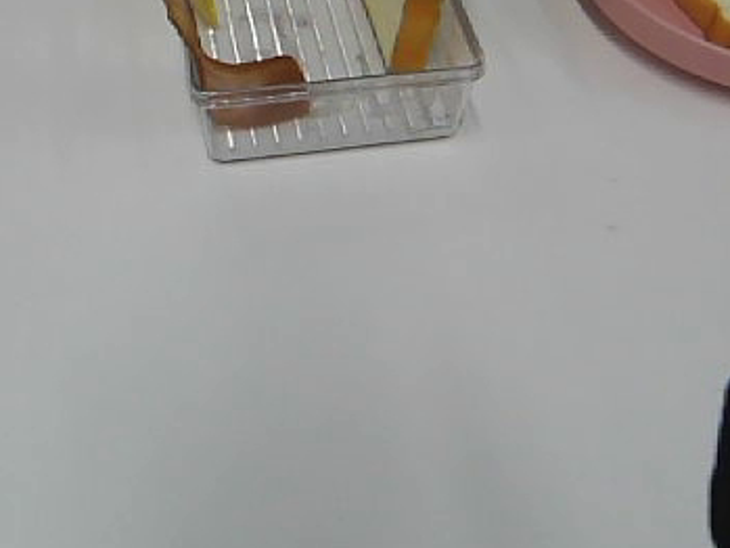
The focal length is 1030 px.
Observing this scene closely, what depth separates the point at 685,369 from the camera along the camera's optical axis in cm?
43.1

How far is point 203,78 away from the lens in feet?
1.480

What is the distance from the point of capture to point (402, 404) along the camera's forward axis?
0.411 meters

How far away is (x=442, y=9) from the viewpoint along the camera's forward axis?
0.491 m

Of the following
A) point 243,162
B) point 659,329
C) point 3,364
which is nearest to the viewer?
point 3,364

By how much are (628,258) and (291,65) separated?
18.3 centimetres

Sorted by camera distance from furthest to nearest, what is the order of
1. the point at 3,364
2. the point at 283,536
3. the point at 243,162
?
1. the point at 243,162
2. the point at 3,364
3. the point at 283,536

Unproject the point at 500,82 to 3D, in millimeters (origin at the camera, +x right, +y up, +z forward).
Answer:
(69, 98, 523)

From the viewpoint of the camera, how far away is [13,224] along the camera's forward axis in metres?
0.447

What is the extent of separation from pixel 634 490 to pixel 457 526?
0.069m

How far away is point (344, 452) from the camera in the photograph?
0.397m

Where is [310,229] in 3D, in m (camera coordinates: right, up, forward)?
(-0.024, 0.020, 0.458)

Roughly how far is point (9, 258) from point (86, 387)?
0.243 feet

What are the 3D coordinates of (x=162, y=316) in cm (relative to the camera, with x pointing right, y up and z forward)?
(-8.4, -1.8, 42.5)

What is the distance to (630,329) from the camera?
1.445 ft

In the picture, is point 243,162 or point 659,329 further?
point 243,162

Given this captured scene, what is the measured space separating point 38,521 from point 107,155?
17.5cm

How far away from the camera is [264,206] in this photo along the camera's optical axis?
0.463 metres

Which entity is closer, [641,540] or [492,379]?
[641,540]

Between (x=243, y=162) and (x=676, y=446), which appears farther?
(x=243, y=162)

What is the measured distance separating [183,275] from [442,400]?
0.121m

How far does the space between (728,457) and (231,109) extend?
359mm

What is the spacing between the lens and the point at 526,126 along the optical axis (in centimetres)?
50.6
